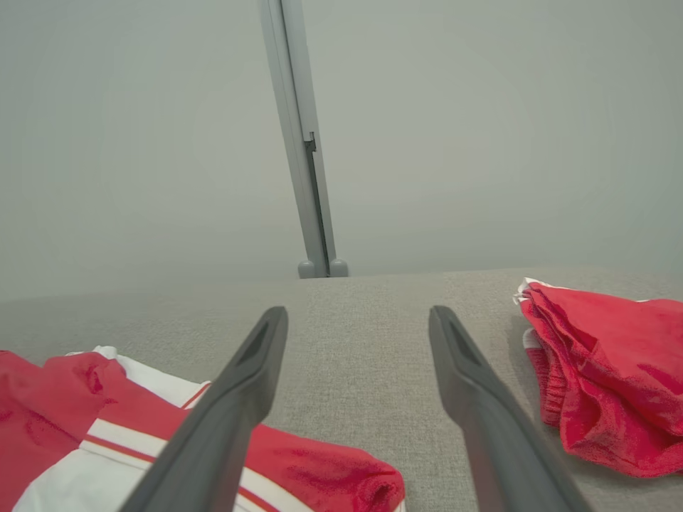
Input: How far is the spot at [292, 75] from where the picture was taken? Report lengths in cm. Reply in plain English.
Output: The distance from the camera to the spot at [292, 75] is 64.9 cm.
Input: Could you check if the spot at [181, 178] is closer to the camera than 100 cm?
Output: Yes
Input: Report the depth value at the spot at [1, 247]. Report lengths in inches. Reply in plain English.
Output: The spot at [1, 247] appears at a camera distance of 34.4 in.
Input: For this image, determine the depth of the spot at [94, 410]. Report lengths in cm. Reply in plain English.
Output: The z-distance from the camera to the spot at [94, 410] is 20.6 cm.
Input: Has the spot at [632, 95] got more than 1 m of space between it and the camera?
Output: No
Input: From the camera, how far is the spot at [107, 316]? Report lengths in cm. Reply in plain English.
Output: The z-distance from the camera to the spot at [107, 316] is 42.4 cm.
